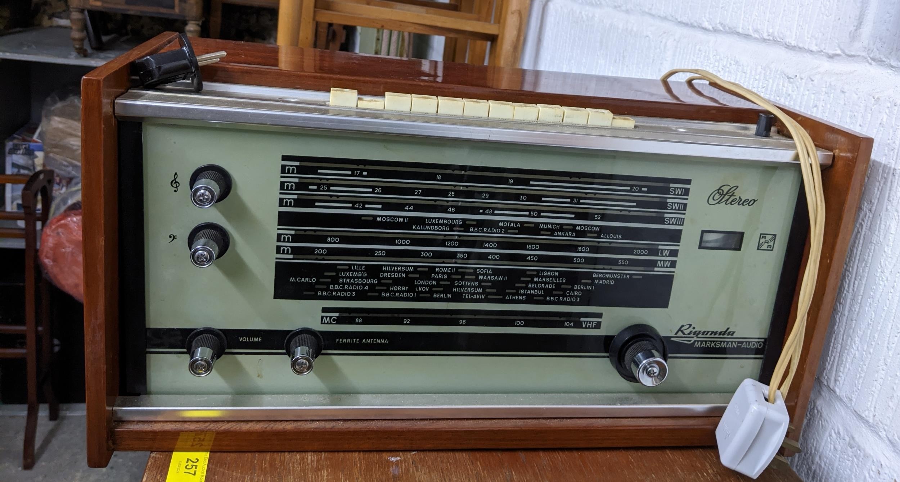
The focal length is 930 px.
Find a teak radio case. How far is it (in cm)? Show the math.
Position in the image: (454, 86)
Edge pixels: (87, 264), (849, 227)
Size in pixels = sqrt((849 - 87)^2 + (264 - 227)^2) = 763 px
True size ≈ 57.1 cm
Depth = focal length * true size / size in pixels = 930 * 57.1 / 763 = 69.6 cm
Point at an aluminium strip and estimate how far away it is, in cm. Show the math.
Position in the image: (455, 128)
Edge pixels: (115, 106), (828, 155)
Size in pixels = sqrt((828 - 115)^2 + (155 - 106)^2) = 715 px
True size ≈ 49.9 cm
Depth = focal length * true size / size in pixels = 930 * 49.9 / 715 = 64.9 cm
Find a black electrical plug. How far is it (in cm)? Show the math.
Position in the image: (174, 66)
Edge pixels: (132, 72), (224, 56)
Size in pixels = sqrt((224 - 132)^2 + (72 - 56)^2) = 93 px
True size ≈ 6.4 cm
Depth = focal length * true size / size in pixels = 930 * 6.4 / 93 = 64.0 cm
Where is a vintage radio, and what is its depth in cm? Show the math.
Position in the image: (439, 255)
Edge pixels: (88, 255), (844, 250)
Size in pixels = sqrt((844 - 88)^2 + (255 - 250)^2) = 756 px
True size ≈ 55.8 cm
Depth = focal length * true size / size in pixels = 930 * 55.8 / 756 = 68.6 cm
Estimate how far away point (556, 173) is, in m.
0.679
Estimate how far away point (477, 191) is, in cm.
67.1
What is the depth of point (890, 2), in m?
0.683
